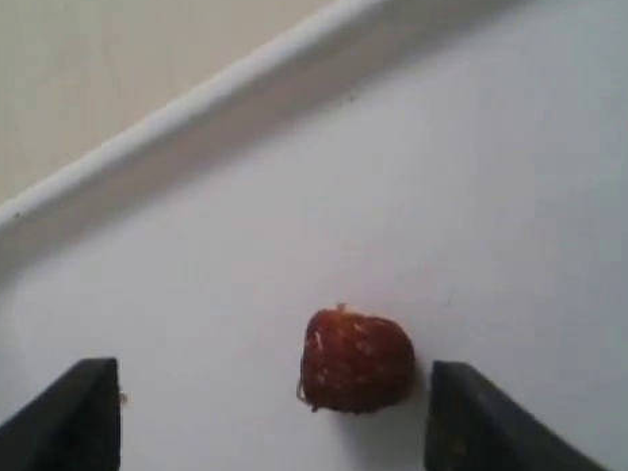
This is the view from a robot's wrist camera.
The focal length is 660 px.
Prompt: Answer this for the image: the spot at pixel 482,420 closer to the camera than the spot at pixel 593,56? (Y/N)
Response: Y

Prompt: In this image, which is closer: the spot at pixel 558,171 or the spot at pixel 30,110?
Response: the spot at pixel 558,171

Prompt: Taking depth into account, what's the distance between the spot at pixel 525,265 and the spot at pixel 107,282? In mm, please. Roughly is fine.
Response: 119 mm

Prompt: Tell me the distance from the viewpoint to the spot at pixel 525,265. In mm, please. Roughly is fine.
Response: 147 mm

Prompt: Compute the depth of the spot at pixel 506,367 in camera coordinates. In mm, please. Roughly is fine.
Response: 150 mm

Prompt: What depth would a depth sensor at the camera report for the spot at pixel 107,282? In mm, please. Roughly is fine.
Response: 197 mm

